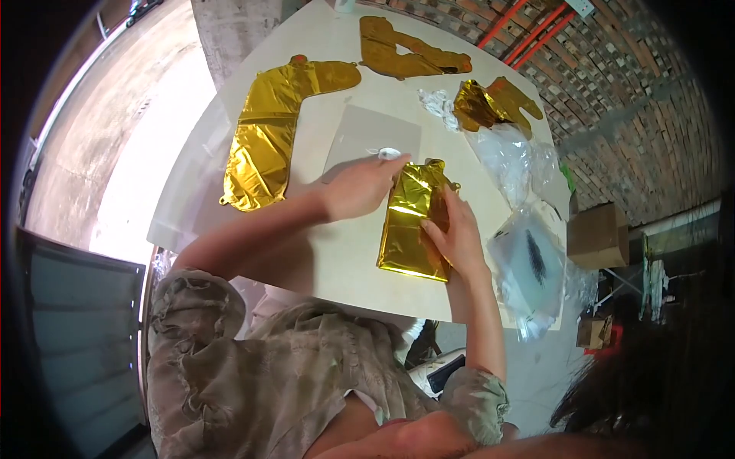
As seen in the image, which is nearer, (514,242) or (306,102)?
(306,102)

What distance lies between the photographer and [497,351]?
13.54 inches

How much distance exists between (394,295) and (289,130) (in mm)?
357

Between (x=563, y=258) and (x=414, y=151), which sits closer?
(x=414, y=151)

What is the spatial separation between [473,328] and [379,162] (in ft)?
1.021

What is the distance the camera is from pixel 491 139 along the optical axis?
1.529ft

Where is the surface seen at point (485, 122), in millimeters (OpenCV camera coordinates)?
(283, -312, 502)

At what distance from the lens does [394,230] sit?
15.63 inches

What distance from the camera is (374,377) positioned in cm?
28.7

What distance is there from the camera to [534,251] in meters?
0.466

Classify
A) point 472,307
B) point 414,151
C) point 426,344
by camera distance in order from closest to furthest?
point 472,307 → point 414,151 → point 426,344

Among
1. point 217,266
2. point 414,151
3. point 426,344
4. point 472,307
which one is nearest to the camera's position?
point 217,266

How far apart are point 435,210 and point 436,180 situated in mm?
63

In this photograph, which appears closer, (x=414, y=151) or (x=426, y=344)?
(x=414, y=151)

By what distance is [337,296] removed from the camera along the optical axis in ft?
1.204

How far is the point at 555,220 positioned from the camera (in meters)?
0.530

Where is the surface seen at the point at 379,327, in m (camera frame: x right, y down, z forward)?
(0.011, 0.208, 0.565)

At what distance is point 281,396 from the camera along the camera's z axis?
0.614 feet

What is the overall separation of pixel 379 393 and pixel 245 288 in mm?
980

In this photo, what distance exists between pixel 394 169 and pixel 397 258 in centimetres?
14.4

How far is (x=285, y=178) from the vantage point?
1.213 feet

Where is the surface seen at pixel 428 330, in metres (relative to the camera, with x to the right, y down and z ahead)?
(0.286, 0.464, 1.185)

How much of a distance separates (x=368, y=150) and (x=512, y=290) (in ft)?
1.321
